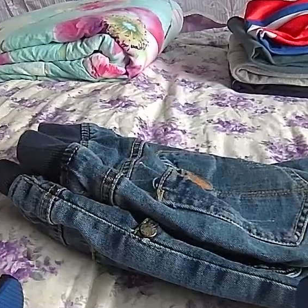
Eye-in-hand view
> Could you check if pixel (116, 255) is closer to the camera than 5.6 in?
no
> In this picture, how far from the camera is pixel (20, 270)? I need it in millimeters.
roughly 198 mm
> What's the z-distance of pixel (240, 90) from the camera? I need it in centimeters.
roughly 55.2 cm
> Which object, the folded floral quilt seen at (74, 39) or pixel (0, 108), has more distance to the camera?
the folded floral quilt seen at (74, 39)
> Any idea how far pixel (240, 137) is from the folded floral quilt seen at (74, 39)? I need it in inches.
roughly 13.6 in
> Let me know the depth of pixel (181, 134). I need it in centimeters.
roughly 39.6 cm
